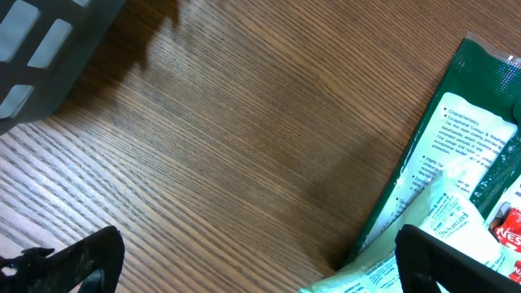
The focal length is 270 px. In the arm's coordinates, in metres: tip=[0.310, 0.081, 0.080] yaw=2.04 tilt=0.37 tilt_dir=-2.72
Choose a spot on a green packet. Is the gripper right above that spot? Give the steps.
Green packet: pixel (467, 124)
Where the gripper would land: (257, 183)
Error right in the picture ≈ 0.140 m
Error up in the picture ≈ 0.043 m
Picture right, in the arm's axes = (cos(yaw), sin(yaw)) = (cos(2.04), sin(2.04)) = (-0.452, 0.892)
Picture up, in the arm's axes = (-sin(yaw), cos(yaw)) = (-0.892, -0.452)
Move = error right × picture right + error up × picture up = 0.140 × (-0.452, 0.892) + 0.043 × (-0.892, -0.452) = (-0.102, 0.105) m
New position = tip + move = (0.310, 0.081) + (-0.102, 0.105) = (0.208, 0.186) m
Distance to move = √((-0.102)² + 0.105²) = 0.146 m
Lined up (within 0.02 m)? 0.146 ≥ 0.02, so no
